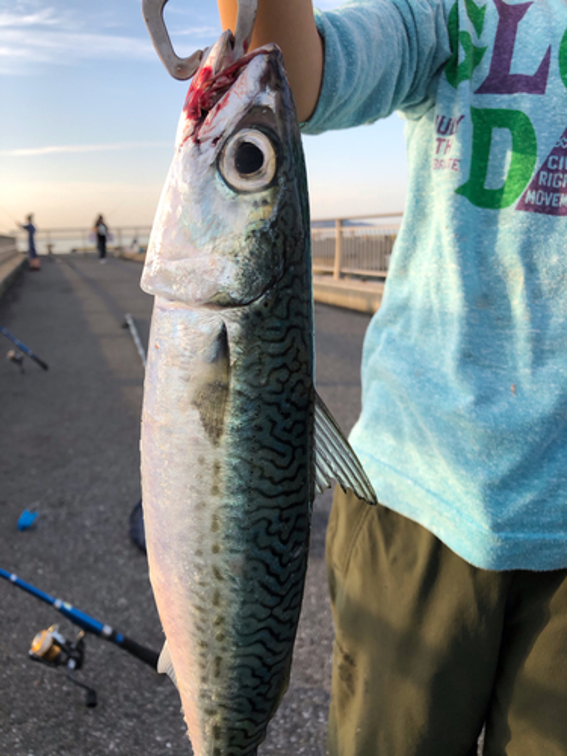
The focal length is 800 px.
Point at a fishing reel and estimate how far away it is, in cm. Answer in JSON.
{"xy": [62, 656], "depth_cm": 98.1}
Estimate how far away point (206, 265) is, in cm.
46.6
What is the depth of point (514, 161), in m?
0.599
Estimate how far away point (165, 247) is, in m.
0.471
